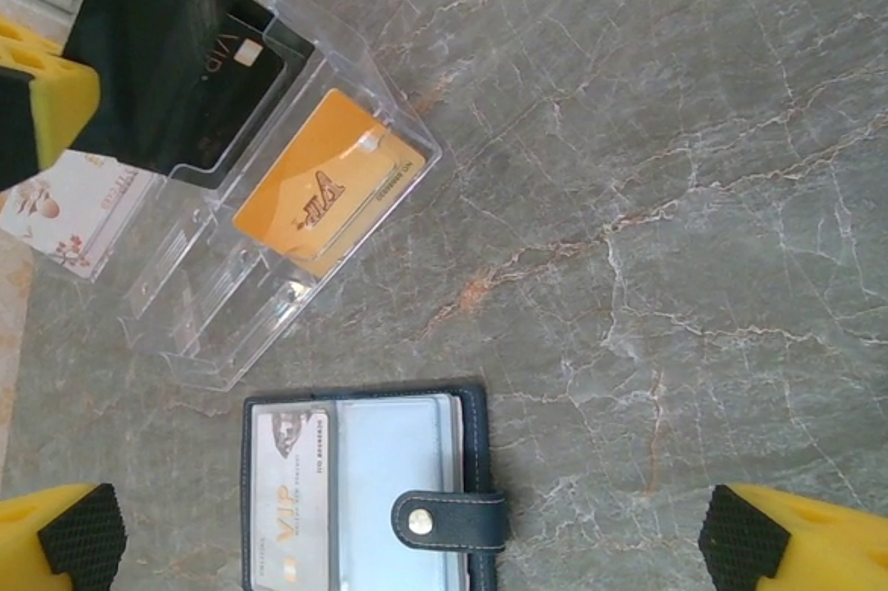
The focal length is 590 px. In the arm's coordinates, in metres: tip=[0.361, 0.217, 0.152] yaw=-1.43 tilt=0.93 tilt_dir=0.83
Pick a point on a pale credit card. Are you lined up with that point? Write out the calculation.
Pale credit card: pixel (290, 441)
Going straight down, the gripper lands at: (679, 462)
Offset right in the picture: about -0.184 m
Offset up in the picture: about 0.004 m
Picture right, in the arm's axes = (cos(yaw), sin(yaw)) = (cos(-1.43), sin(-1.43)) = (0.140, -0.990)
Picture up, in the arm's axes = (-sin(yaw), cos(yaw)) = (0.990, 0.140)
Move = offset right * picture right + offset up * picture up = -0.184 * (0.140, -0.990) + 0.004 * (0.990, 0.140) = (-0.022, 0.183) m
Goal = tip + move = (0.361, 0.217) + (-0.022, 0.183) = (0.339, 0.400) m
Distance to move = sqrt((-0.022)^2 + 0.183^2) = 0.184 m
Lined up (within 0.02 m)? 0.184 >= 0.02, so no
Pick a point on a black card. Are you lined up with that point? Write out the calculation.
Black card: pixel (176, 44)
Going straight down, the gripper lands at: (679, 462)
Offset right in the picture: about -0.145 m
Offset up in the picture: about 0.163 m
Picture right, in the arm's axes = (cos(yaw), sin(yaw)) = (cos(-1.43), sin(-1.43)) = (0.140, -0.990)
Picture up, in the arm's axes = (-sin(yaw), cos(yaw)) = (0.990, 0.140)
Move = offset right * picture right + offset up * picture up = -0.145 * (0.140, -0.990) + 0.163 * (0.990, 0.140) = (0.141, 0.166) m
Goal = tip + move = (0.361, 0.217) + (0.141, 0.166) = (0.502, 0.383) m
Distance to move = sqrt(0.141^2 + 0.166^2) = 0.218 m
Lined up (within 0.02 m)? 0.218 >= 0.02, so no
